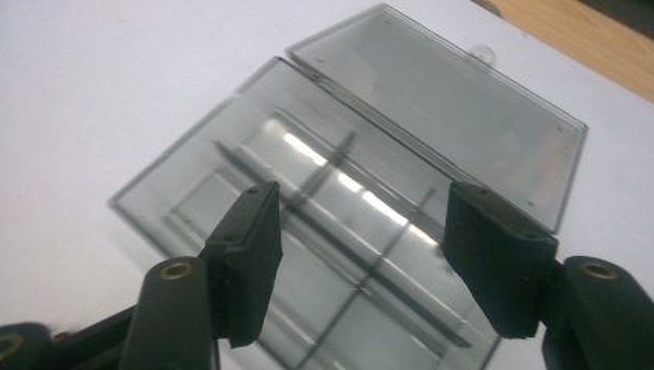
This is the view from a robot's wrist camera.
How much farther into the scene does pixel <517, 91> lie than pixel <185, 167>? Report lengths in mm.
34
Between pixel <461, 256> and pixel <17, 153>, which is nearer the lens?
pixel <461, 256>
Need the farther of pixel <284, 322> and pixel <466, 144> from the camera.
pixel <466, 144>
Estimate the distance between the camera and the box located at <324, 208>. Report lengths in mm.
212
Estimate, in the real 3D scene, the distance from pixel <284, 322> to the box located at <324, 208>. Report lengths in mm.
71
